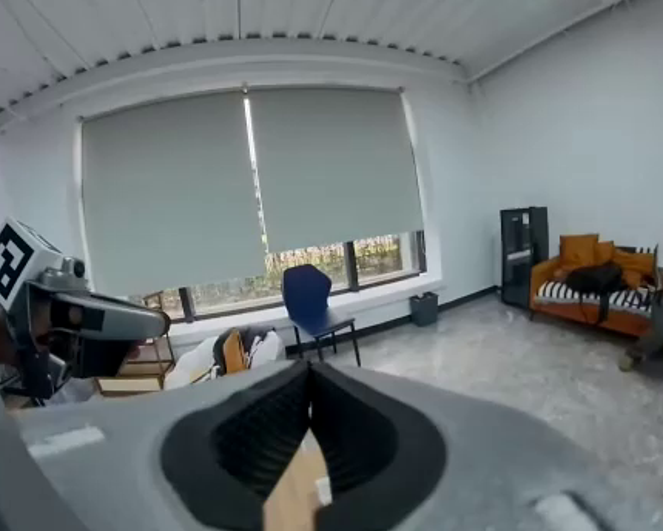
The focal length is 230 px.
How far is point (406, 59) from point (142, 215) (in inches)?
129.12

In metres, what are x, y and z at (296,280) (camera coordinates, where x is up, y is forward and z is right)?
(-0.125, 1.934, -0.289)

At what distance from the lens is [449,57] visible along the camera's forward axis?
2.16 metres

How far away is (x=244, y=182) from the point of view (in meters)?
2.00

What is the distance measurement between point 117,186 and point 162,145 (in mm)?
595

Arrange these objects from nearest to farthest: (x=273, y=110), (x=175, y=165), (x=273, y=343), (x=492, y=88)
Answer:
(x=273, y=343) < (x=175, y=165) < (x=273, y=110) < (x=492, y=88)

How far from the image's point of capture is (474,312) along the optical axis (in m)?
2.50

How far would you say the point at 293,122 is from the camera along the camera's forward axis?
2060mm

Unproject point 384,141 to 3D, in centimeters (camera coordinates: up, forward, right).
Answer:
(138.4, 239.7, 62.2)

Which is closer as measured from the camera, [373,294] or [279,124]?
[279,124]

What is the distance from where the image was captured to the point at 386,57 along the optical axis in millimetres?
1970

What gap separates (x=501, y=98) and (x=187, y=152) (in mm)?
3690

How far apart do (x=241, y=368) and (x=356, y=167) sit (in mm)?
2135

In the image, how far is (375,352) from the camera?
207.2 cm

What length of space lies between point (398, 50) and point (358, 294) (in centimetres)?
282.4

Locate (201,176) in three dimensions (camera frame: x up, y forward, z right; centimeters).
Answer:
(81.8, 186.5, -120.6)

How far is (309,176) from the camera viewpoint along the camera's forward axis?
86.05 inches

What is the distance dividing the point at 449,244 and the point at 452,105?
179.1 centimetres

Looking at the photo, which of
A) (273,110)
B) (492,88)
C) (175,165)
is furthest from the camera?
(492,88)

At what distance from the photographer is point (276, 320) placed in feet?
6.80

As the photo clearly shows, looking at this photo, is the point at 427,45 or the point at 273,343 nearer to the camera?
the point at 273,343

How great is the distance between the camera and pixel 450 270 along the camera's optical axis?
2.65 m

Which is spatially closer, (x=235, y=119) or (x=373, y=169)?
(x=235, y=119)
